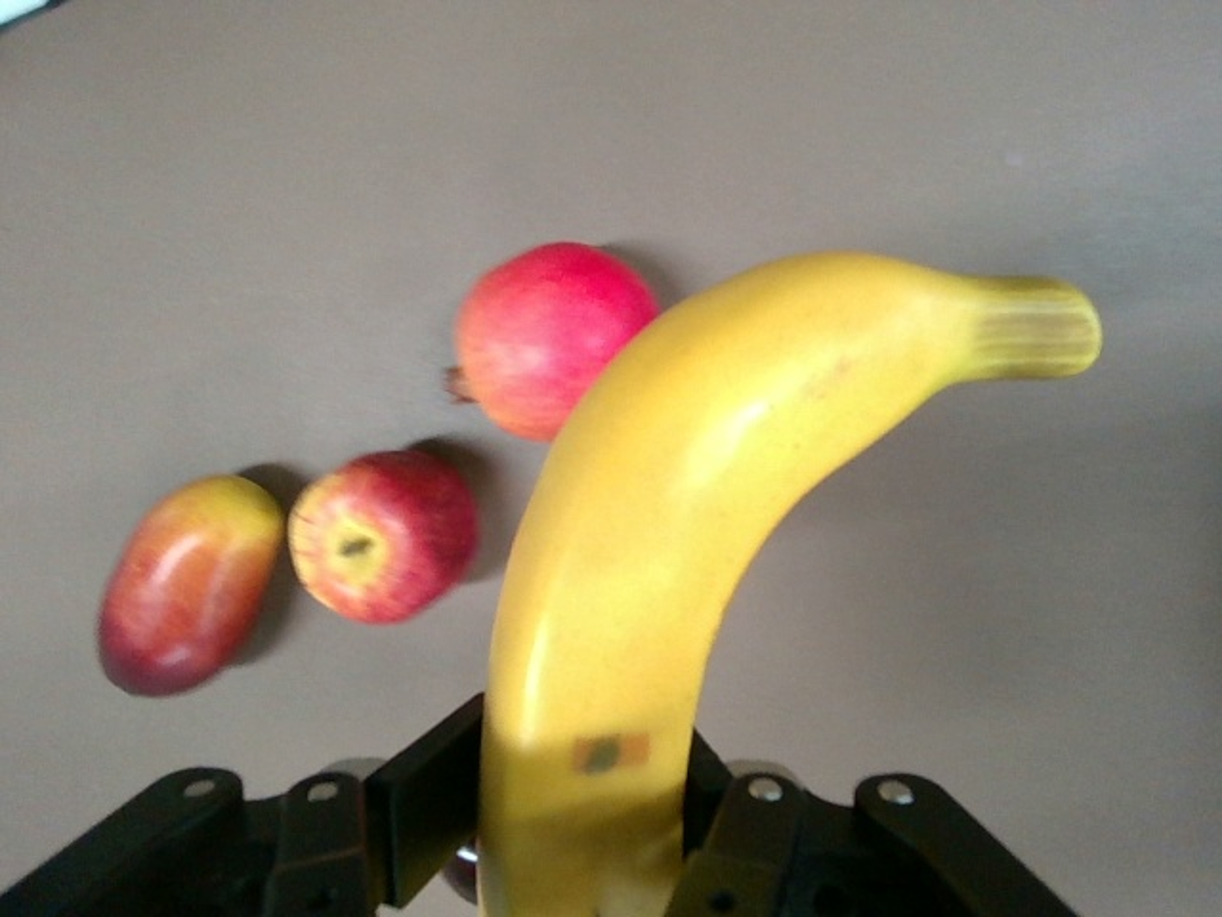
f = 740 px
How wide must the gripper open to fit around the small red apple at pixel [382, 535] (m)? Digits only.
0.076

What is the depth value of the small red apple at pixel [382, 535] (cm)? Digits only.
28.3

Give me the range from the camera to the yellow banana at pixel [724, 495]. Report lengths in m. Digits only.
0.106

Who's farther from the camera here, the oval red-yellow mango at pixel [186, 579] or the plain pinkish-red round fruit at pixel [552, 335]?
oval red-yellow mango

